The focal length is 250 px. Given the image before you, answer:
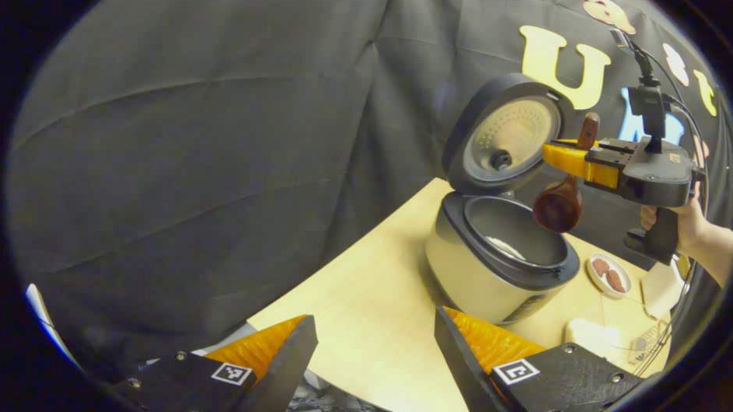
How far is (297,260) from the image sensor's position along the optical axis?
1.064 meters

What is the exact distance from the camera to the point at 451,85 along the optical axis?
793 mm

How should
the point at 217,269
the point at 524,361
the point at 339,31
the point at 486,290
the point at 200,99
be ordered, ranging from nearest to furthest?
the point at 524,361
the point at 486,290
the point at 200,99
the point at 339,31
the point at 217,269

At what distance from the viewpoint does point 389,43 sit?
79.2 cm

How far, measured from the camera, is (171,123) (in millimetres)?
456

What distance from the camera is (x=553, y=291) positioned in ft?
0.929

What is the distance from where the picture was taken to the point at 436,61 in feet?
2.512

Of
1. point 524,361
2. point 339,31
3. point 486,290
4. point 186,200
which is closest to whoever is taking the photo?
point 524,361

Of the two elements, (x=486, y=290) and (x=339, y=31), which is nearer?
(x=486, y=290)

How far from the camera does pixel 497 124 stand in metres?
0.363

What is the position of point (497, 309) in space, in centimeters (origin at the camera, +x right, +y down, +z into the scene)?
(20.2, 18.5, 31.8)

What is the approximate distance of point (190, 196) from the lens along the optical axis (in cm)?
59.4

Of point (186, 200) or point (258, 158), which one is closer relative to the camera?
point (186, 200)

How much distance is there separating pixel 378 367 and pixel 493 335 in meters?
0.297

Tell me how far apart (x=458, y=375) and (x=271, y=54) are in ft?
2.743

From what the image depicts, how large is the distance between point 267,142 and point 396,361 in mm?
739

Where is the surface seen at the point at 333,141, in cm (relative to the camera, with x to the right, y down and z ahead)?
(-12.7, -27.9, 91.7)

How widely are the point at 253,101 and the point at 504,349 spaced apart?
78.6 centimetres

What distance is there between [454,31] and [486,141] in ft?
2.275

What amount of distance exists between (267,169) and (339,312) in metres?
0.578

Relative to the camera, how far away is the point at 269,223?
867 mm

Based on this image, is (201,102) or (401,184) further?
(401,184)

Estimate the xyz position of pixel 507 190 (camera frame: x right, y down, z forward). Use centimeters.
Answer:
(30.6, -3.7, 47.8)
